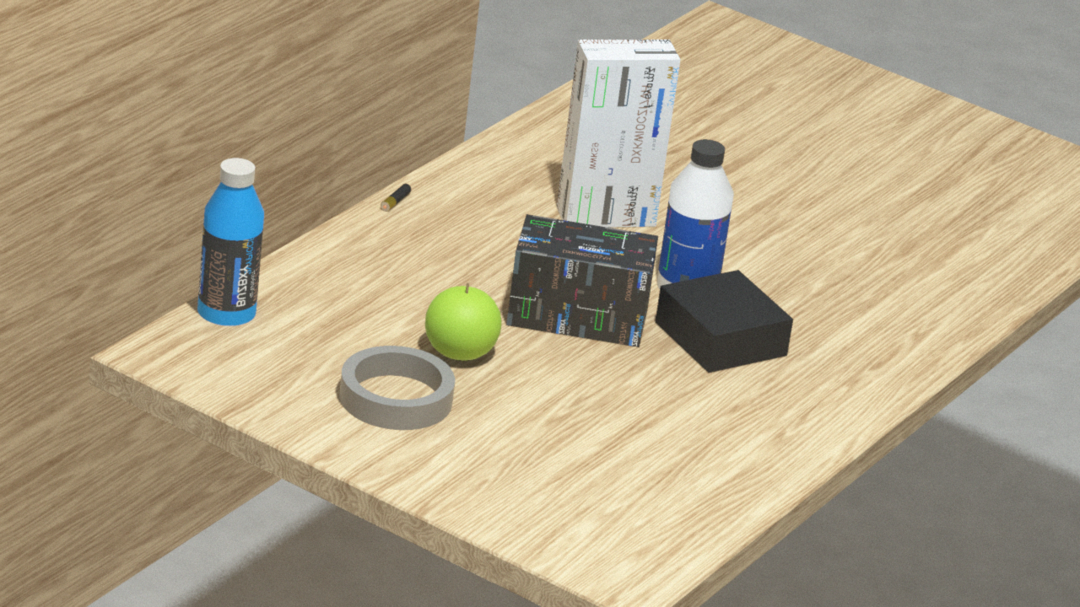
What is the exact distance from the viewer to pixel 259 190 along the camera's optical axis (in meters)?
3.815

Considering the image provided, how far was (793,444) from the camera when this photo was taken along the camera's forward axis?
311.1cm

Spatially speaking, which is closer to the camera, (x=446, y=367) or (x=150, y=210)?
(x=446, y=367)

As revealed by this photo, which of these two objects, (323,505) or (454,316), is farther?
(323,505)

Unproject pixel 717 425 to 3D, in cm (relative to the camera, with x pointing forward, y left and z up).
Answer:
(312.4, -15.5, -10.7)

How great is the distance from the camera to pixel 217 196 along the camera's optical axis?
312.8cm

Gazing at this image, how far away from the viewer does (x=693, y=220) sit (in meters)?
3.259

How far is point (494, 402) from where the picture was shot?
3.116m

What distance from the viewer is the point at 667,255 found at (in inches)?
129.58

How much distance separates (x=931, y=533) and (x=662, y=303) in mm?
998

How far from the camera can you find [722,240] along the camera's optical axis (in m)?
3.283

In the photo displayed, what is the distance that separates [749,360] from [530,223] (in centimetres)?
23.3

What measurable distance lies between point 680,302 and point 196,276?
740 millimetres

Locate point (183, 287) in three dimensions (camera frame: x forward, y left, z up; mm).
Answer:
(3760, 375, 17)

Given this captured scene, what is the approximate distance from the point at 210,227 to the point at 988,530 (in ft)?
4.427

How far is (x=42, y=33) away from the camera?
3.383 metres

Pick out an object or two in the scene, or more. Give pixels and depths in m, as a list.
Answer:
- box (724, 320): 3.200 m
- bottle (697, 217): 3.257 m

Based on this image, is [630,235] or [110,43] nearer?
[630,235]
